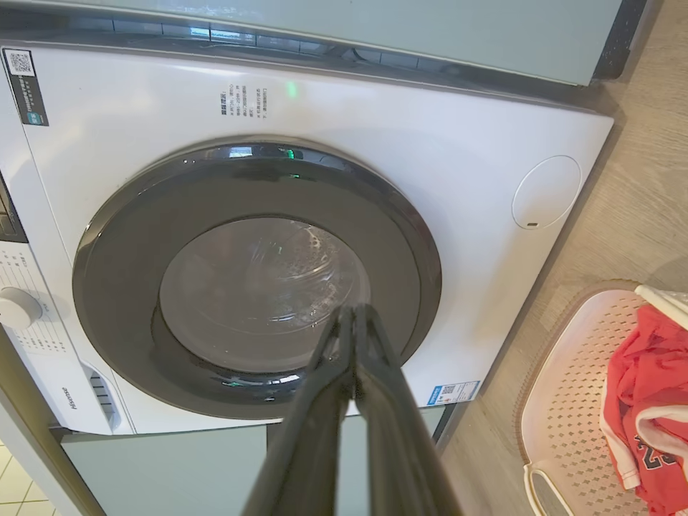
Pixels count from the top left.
Q: Distance from camera: which is greater, the surface at x=438, y=299 or the surface at x=61, y=49? Answer in a sentence.
A: The more distant is the surface at x=438, y=299.
Q: Report the depth value at the surface at x=85, y=404. A rough figure will do. Answer in a sentence.
A: Its depth is about 58 centimetres.
Q: Quick one: depth of the surface at x=372, y=239? A rough figure will do. Tell me briefly.
A: Approximately 46 centimetres.
Q: Work out how far the surface at x=85, y=404 is from the surface at x=105, y=453. A rough figure will do. Tell me briefly.
A: About 15 centimetres apart.
Q: I'm wondering how far the surface at x=438, y=299 is from the surface at x=628, y=359. A rough figure will do. Tell me briefly.
A: Estimated: 24 centimetres.
